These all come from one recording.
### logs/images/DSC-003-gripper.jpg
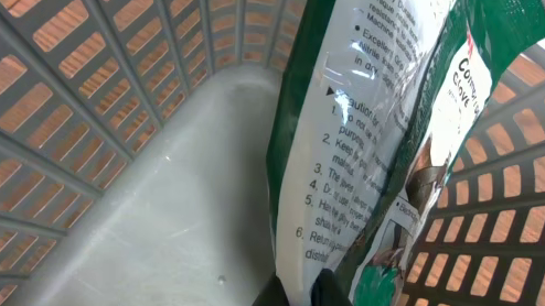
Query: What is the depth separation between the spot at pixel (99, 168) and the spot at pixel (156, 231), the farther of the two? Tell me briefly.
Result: Just about 4.3 centimeters.
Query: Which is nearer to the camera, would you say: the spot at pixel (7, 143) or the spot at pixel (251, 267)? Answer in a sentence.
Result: The spot at pixel (7, 143) is closer.
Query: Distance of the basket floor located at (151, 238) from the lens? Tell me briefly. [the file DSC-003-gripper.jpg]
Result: 29.5 centimeters or so.
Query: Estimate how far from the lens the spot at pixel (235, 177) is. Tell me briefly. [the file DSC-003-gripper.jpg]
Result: Somewhere near 31.5 centimeters.
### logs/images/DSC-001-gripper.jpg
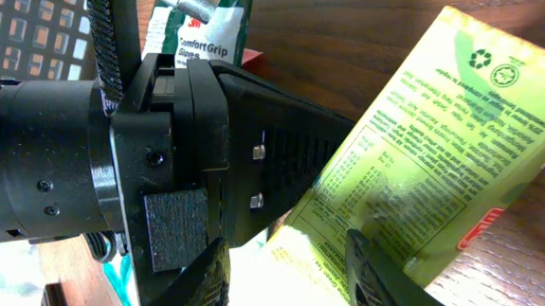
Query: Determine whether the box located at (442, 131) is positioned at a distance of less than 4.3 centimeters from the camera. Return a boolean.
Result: False
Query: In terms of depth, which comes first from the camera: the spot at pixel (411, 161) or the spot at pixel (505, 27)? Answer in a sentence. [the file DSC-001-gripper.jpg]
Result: Pretty sure it's the spot at pixel (411, 161).
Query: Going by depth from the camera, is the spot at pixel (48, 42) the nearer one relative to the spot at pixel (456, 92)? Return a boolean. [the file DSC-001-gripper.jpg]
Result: False
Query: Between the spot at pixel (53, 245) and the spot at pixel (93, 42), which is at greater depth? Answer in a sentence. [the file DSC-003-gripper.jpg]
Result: The spot at pixel (53, 245) is the more distant one.
